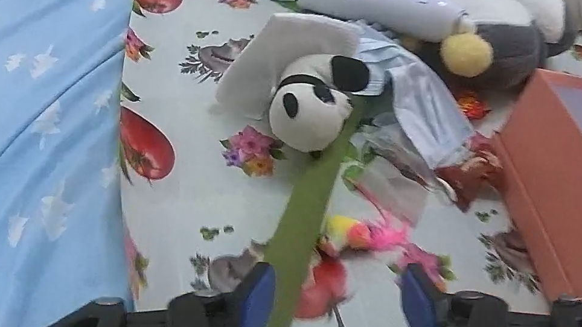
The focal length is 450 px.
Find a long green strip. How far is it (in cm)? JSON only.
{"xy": [291, 245], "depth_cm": 33.3}
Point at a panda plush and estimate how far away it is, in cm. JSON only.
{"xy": [297, 73], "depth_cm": 39.2}
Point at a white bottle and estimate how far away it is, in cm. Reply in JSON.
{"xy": [425, 14], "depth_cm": 48.3}
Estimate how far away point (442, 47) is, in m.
0.491
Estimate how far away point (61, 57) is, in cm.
42.2
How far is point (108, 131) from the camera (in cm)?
37.6
